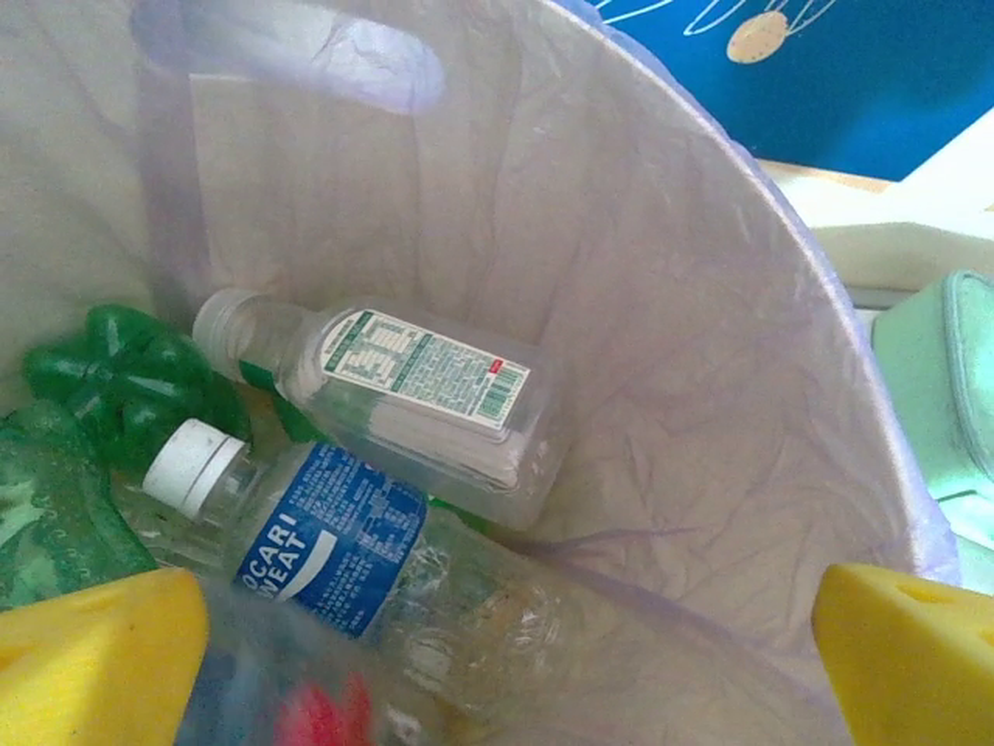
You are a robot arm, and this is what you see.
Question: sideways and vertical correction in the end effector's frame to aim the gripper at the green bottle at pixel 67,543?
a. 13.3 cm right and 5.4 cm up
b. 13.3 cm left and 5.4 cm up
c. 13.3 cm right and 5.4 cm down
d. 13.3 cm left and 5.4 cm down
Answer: d.

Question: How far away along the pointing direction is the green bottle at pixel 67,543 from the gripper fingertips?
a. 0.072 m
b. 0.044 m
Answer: a.

